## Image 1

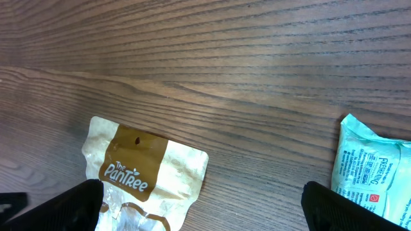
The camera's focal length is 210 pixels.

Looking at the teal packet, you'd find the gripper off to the left in this shot.
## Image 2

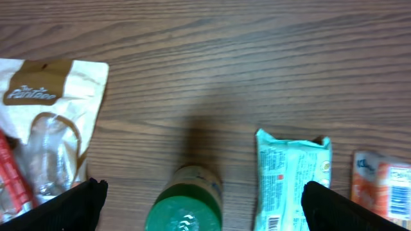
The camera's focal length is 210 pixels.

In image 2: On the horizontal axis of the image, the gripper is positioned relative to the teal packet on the left.
